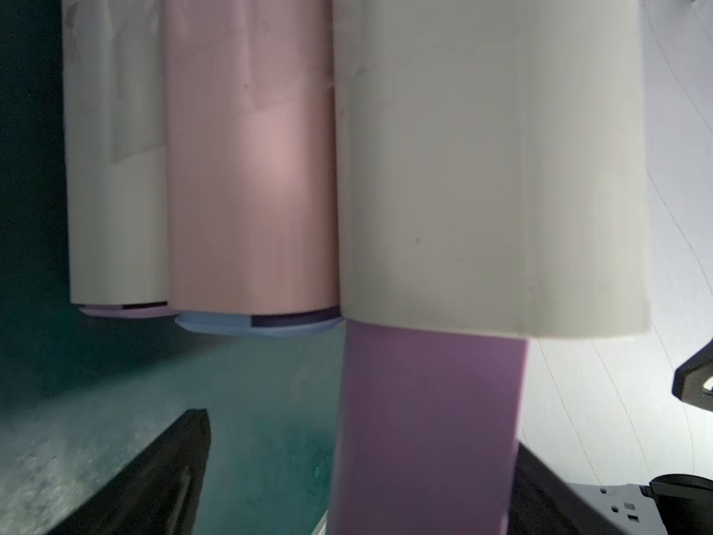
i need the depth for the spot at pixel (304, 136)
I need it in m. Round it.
0.08 metres
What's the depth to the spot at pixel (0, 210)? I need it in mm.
119 millimetres
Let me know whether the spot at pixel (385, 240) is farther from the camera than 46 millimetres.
Yep
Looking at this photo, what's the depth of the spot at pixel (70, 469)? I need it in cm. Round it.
14 centimetres
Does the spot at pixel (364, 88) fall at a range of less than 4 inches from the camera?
Yep
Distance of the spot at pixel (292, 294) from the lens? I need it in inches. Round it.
3 inches
